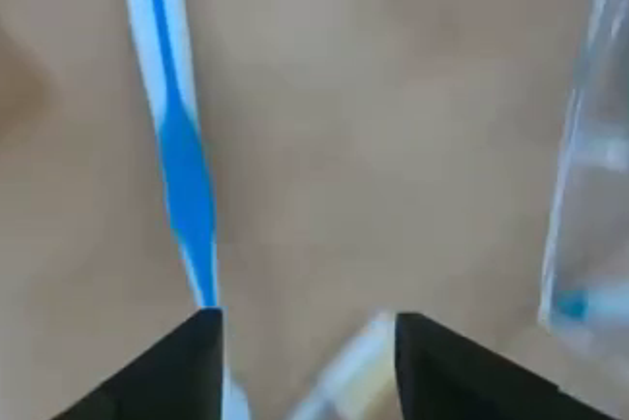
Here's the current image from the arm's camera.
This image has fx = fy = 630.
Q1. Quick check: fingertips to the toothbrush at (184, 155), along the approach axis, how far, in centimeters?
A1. ~7 centimeters

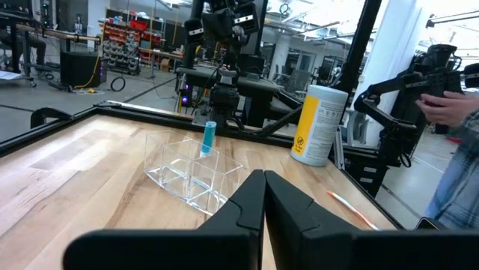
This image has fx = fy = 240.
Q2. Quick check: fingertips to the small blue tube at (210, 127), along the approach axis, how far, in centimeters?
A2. ~32 centimeters

